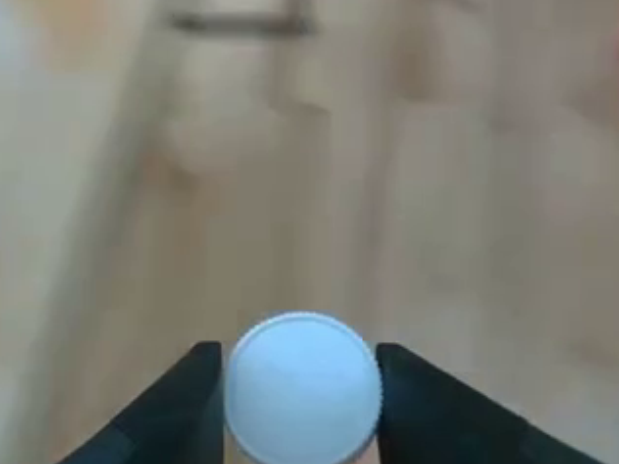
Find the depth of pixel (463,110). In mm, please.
358 millimeters
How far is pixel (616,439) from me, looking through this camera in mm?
271 millimeters
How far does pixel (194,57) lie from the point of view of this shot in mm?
414 millimeters
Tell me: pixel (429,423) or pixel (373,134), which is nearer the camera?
pixel (429,423)
